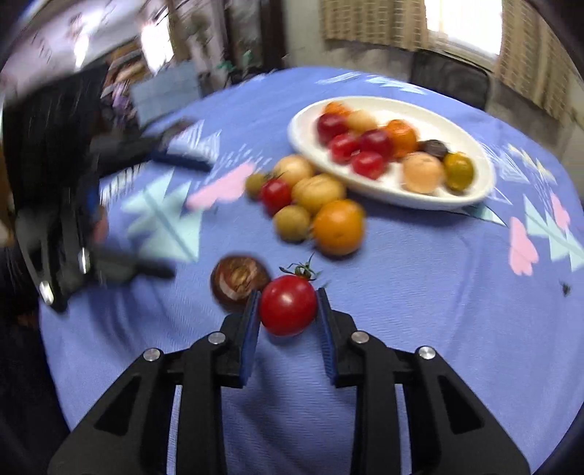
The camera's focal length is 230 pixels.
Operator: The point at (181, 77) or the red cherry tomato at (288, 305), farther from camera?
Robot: The point at (181, 77) is further.
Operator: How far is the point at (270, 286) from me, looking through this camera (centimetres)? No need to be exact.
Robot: 11 cm, roughly.
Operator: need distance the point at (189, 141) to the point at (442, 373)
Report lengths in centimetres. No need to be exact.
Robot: I'd say 40 cm.
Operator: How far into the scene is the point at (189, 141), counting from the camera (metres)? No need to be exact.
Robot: Estimated at 0.32 m.
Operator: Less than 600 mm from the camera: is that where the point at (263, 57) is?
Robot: No
